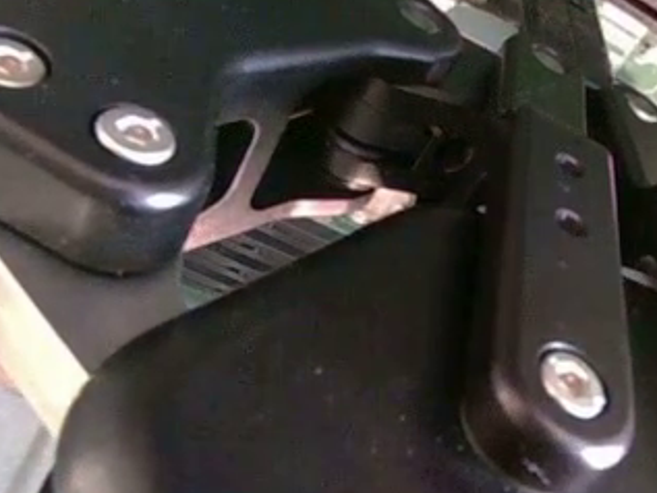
The picture puts pixel (11, 69) at a depth of 7.9 centimeters.
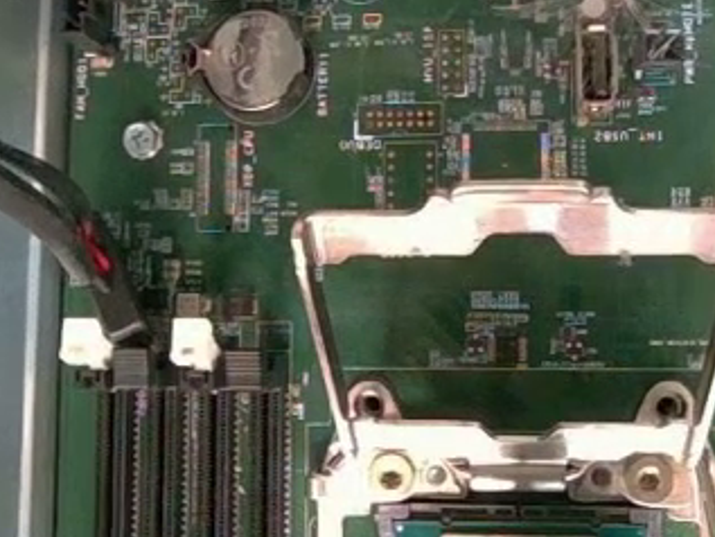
The picture puts pixel (698, 177) at a depth of 16.4 centimeters.
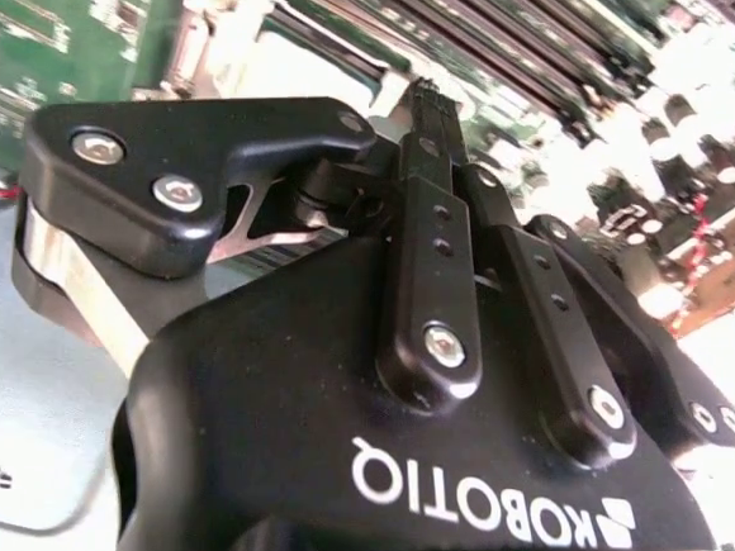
The picture puts pixel (370, 91) at a depth of 16.2 centimeters.
